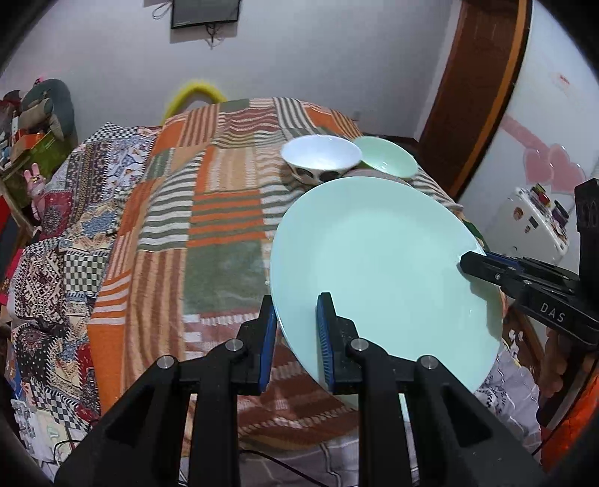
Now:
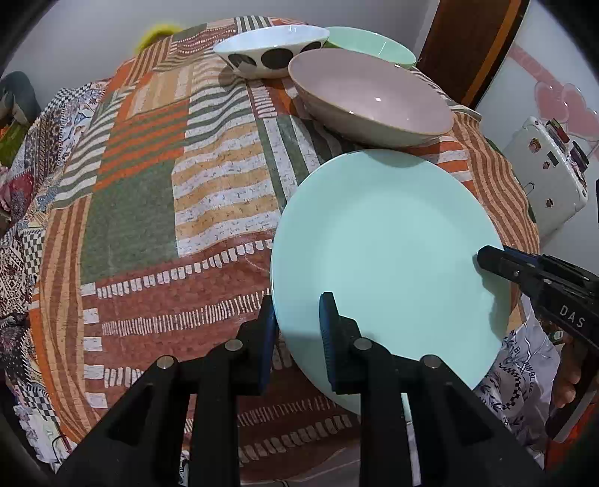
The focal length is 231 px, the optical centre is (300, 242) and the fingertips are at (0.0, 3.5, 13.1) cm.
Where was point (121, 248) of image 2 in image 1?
[225, 294]
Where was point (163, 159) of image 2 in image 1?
[249, 237]
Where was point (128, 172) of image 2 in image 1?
[221, 241]
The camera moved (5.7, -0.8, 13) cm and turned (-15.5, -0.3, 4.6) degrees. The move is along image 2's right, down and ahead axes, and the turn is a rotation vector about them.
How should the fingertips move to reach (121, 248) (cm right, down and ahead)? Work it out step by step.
In image 1: (225, 294)
Lens distortion: too large to triangulate
Depth ≈ 14.7 cm
Right of the camera ≈ -14.7 cm
Down from the camera ≈ 0.5 cm
Offset = (right, down, depth) - fingertips = (-14.7, 0.5, 14.7) - (0.0, 3.5, 13.1) = (-14.7, -3.0, 1.6) cm
Between the fingers? no
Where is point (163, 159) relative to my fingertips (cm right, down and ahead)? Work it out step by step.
In image 1: (249, 237)
Lens distortion: too large to triangulate
Depth ≈ 18.0 cm
Right of the camera ≈ -13.0 cm
Down from the camera ≈ -7.9 cm
Offset = (right, down, depth) - fingertips = (-13.0, -7.9, 18.0) - (0.0, 3.5, 13.1) = (-13.0, -11.4, 4.9) cm
Between the fingers? no
